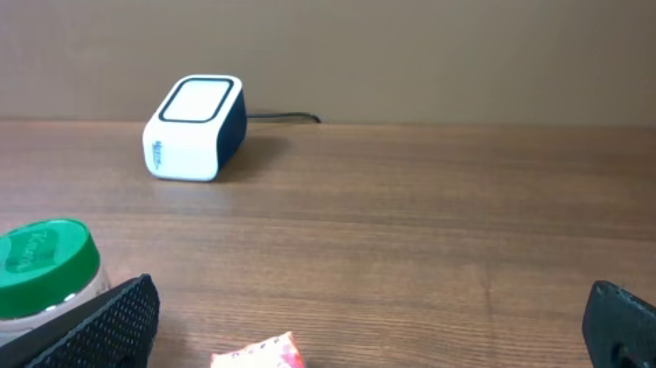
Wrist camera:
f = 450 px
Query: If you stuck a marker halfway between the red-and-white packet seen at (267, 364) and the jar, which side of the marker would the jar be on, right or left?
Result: Left
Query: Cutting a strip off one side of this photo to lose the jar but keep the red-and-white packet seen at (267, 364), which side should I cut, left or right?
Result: Left
